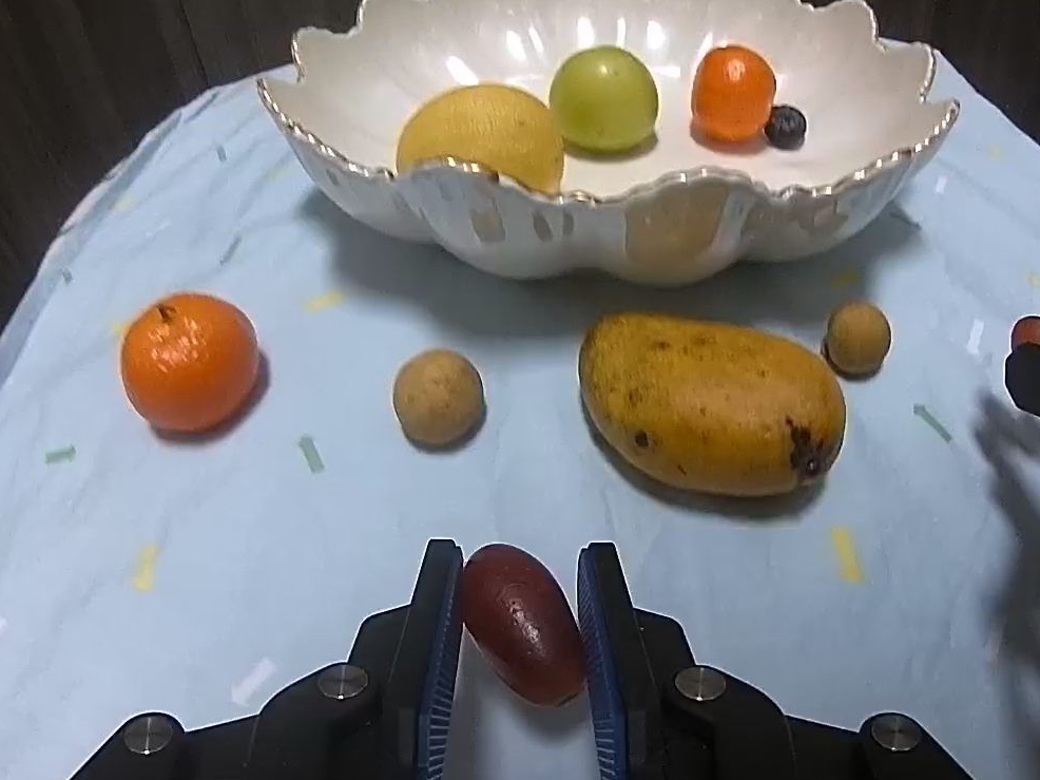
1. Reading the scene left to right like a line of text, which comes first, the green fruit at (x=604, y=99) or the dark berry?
the green fruit
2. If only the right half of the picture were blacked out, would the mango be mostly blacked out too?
yes
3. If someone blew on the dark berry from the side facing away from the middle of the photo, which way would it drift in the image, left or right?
left
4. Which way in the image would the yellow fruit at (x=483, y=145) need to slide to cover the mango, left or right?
right
